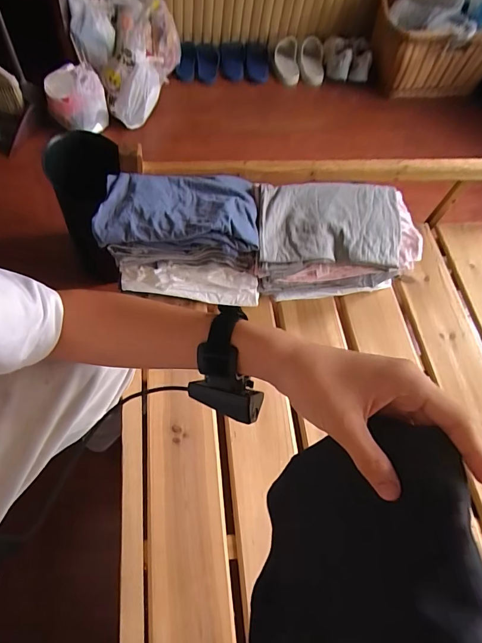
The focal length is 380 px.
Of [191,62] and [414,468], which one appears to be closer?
[414,468]

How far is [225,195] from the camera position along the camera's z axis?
690 millimetres

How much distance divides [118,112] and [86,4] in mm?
419

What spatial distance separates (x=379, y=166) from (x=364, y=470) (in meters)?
0.721

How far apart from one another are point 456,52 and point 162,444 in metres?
2.153

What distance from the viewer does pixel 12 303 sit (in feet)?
0.980

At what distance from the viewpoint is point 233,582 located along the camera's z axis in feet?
1.656

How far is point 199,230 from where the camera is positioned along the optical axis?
2.044 ft

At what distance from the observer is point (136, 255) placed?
64.5cm

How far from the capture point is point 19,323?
0.302 m

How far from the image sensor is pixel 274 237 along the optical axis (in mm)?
675

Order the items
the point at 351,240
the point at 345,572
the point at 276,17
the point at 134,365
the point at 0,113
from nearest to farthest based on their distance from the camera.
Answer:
1. the point at 345,572
2. the point at 134,365
3. the point at 351,240
4. the point at 0,113
5. the point at 276,17

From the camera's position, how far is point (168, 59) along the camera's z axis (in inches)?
60.26

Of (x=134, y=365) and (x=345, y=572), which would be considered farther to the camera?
(x=134, y=365)

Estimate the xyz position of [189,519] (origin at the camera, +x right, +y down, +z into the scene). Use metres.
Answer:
(-0.082, 0.309, 0.535)

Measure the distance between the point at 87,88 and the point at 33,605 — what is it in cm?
157.1

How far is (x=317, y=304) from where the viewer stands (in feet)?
2.629

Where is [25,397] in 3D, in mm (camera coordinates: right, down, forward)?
(-257, 92, 402)

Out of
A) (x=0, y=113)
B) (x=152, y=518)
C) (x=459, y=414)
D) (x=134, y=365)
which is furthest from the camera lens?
(x=0, y=113)

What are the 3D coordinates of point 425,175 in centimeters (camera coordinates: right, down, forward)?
(35.8, -28.1, 87.3)

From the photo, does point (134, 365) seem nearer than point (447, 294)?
Yes

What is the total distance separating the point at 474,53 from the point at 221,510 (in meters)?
2.255

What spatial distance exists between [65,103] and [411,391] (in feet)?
5.022
